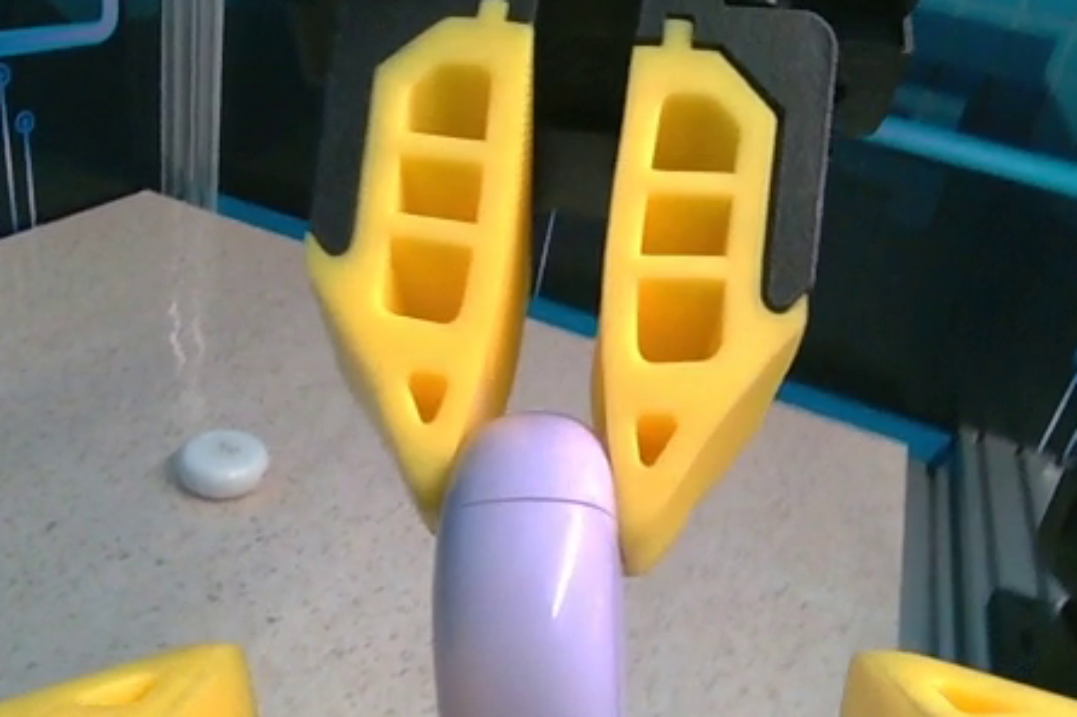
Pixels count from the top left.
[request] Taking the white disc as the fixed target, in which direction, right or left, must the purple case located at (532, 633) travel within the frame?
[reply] Left.
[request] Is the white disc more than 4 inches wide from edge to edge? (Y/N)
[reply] N.
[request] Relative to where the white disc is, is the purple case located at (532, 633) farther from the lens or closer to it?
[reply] Closer.
